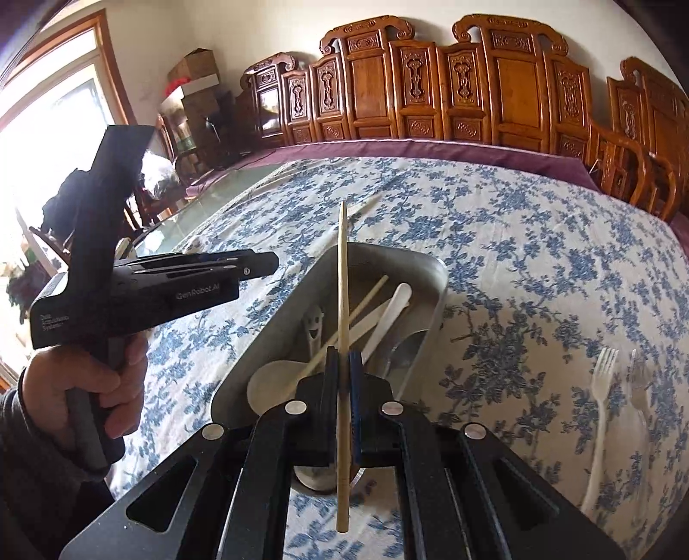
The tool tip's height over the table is nine centimetres.
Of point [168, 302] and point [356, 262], point [168, 302] is higher.
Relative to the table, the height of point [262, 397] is three centimetres.
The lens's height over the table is twenty-one centimetres.
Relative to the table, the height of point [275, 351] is three centimetres.
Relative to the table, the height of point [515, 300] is zero centimetres.
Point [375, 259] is four centimetres above the table.
